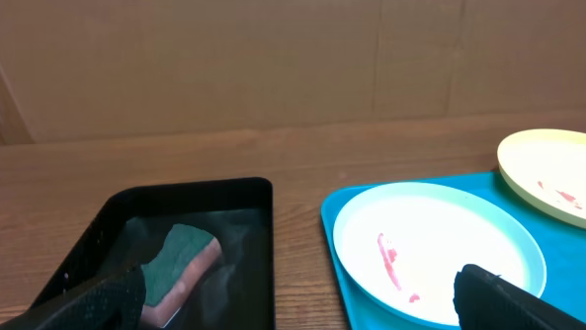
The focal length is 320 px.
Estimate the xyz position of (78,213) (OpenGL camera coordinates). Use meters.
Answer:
(-0.276, -0.063, -0.417)

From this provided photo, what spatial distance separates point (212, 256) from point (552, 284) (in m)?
0.309

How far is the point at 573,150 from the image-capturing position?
422mm

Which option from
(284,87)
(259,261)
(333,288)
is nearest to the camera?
(333,288)

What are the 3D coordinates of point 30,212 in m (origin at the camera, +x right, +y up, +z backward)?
(-0.345, -0.063, -0.426)

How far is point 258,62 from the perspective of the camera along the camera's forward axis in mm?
571

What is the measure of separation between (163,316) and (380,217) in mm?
235

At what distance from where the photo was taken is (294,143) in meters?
0.556

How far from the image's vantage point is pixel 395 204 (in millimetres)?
373

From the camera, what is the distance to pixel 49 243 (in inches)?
14.58

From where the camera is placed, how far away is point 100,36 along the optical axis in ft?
1.790

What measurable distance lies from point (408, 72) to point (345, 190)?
0.315 meters

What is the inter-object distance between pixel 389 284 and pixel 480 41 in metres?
0.494

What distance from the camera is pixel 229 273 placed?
0.310 m

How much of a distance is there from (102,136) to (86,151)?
0.200 feet

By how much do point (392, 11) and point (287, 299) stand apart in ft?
1.595

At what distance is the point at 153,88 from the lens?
589 millimetres

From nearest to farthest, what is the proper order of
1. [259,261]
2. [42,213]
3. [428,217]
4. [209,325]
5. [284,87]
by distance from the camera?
1. [209,325]
2. [259,261]
3. [428,217]
4. [42,213]
5. [284,87]

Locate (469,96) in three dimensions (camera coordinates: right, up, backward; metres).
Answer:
(0.342, 0.133, -0.607)

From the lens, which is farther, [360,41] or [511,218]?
[360,41]

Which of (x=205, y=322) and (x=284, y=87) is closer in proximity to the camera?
(x=205, y=322)

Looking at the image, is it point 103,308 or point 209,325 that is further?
point 209,325

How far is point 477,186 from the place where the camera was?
1.322 ft
